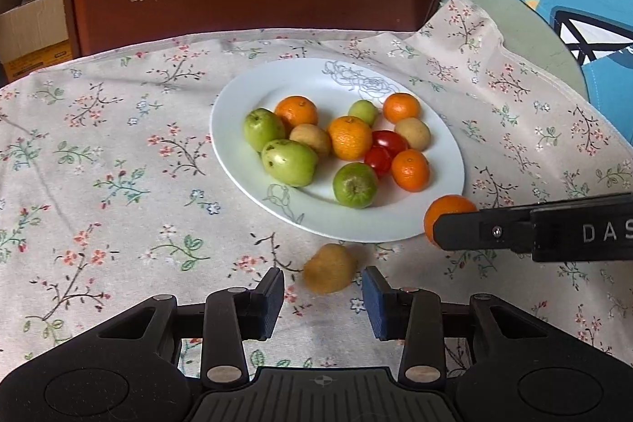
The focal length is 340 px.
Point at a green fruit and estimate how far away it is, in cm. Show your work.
Location: (292, 161)
Edges: (261, 154), (315, 170)
Apparent span = √((315 - 261)² + (170 - 154)²) = 56 px
Physical span ≈ 3.5 cm
Distance = focal length · physical span / apparent span = 340 · 3.5 / 56 = 21.2 cm
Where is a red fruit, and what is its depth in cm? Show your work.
Location: (378, 157)
Edges: (370, 149), (389, 170)
Apparent span = √((389 - 370)² + (170 - 149)²) = 28 px
Physical span ≈ 2.0 cm
Distance = focal length · physical span / apparent span = 340 · 2.0 / 28 = 24.3 cm
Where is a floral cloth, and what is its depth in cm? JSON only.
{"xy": [97, 198], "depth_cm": 18.7}
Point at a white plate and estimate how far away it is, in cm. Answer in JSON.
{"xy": [332, 84], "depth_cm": 30.8}
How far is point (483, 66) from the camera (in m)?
0.37
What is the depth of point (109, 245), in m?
0.17
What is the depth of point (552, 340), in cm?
6.2
